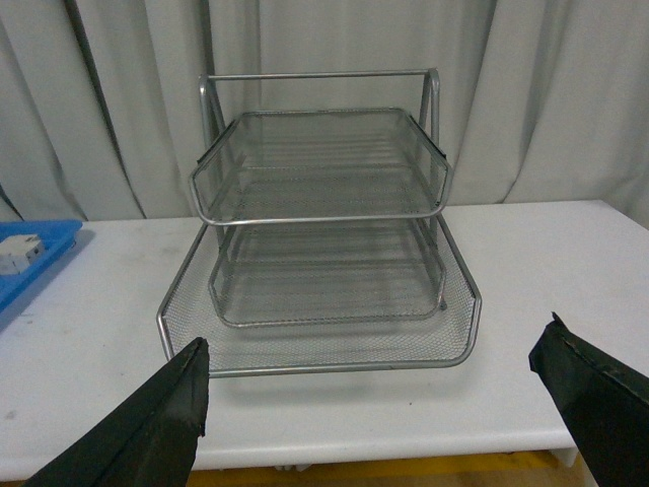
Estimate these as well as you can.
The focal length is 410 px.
**how far the point at x=184, y=100 from the point at x=582, y=429
Answer in inches. Reply in plain English.**
They're about 26.3 inches apart.

**Is the point at x=590, y=292 at less than 12 inches from the camera? (Y/N)**
N

**Tell which is farther away: the point at x=184, y=100 or the point at x=238, y=407. Reply in plain English.**
The point at x=184, y=100 lies farther out.

